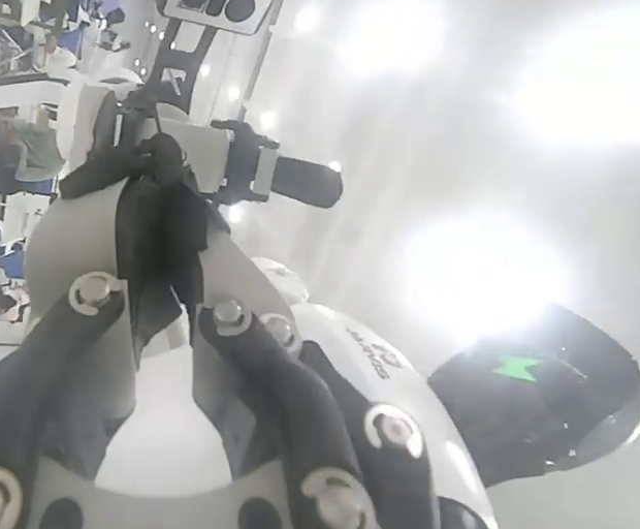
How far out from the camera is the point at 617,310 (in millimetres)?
4378

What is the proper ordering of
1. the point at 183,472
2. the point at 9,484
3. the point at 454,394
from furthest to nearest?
1. the point at 454,394
2. the point at 183,472
3. the point at 9,484

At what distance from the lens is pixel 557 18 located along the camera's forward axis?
4.507 m

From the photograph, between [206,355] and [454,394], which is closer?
[206,355]

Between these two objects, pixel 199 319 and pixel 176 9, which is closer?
pixel 199 319

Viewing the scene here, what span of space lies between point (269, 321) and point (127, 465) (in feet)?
1.261

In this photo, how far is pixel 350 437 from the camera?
0.081 meters

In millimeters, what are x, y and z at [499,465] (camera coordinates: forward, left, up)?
(679, -185, -225)

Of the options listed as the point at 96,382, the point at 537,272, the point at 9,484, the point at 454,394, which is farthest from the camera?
the point at 537,272

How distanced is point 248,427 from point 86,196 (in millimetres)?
68

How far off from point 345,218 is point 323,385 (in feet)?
19.024

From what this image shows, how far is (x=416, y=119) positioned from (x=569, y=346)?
16.148 ft

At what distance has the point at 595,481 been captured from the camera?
178.23 inches

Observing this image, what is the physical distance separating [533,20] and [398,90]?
4.172ft

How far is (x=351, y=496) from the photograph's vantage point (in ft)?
0.233

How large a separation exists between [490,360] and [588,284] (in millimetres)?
4142

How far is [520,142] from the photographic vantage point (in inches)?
186.07

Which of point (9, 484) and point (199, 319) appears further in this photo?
point (199, 319)

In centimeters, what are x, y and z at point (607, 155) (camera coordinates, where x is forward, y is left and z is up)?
(435.5, -206.1, 90.5)

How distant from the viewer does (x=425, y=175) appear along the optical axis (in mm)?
5259

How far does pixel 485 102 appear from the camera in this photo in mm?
4894

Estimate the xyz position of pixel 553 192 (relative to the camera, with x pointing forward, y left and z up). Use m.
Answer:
(4.586, -1.787, 0.658)

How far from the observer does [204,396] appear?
0.094 m
